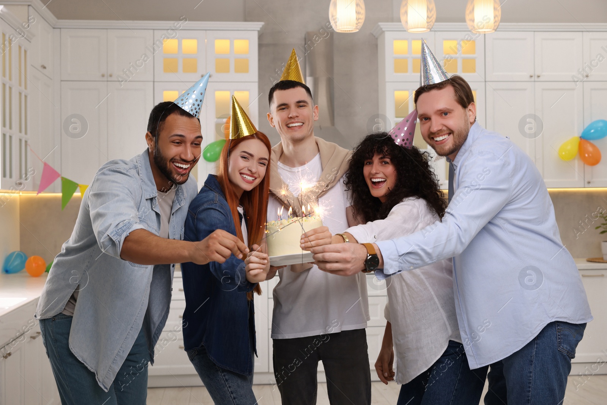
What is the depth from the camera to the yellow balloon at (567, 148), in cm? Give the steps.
Opposite edges: (570, 138), (570, 160)
Physical span across the view ≈ 17.2 cm
Apparent span = 160 - 138 = 22 px
Focal length ≈ 480 px
Depth = focal length × physical span / apparent span = 480 × 17.2 / 22 = 375.3 cm
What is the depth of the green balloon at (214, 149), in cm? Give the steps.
Opposite edges: (220, 139), (210, 162)
Physical span across the view ≈ 19.2 cm
Apparent span = √((220 - 210)² + (162 - 139)²) = 25 px
Depth = focal length × physical span / apparent span = 480 × 19.2 / 25 = 368.6 cm
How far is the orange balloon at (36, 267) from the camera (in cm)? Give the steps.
Opposite edges: (35, 255), (35, 276)
Physical span across the view ≈ 15.4 cm
Apparent span = 276 - 255 = 21 px
Depth = focal length × physical span / apparent span = 480 × 15.4 / 21 = 352.0 cm
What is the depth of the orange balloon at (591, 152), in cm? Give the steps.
Opposite edges: (589, 141), (589, 165)
Physical span across the view ≈ 19.6 cm
Apparent span = 165 - 141 = 24 px
Depth = focal length × physical span / apparent span = 480 × 19.6 / 24 = 392.0 cm
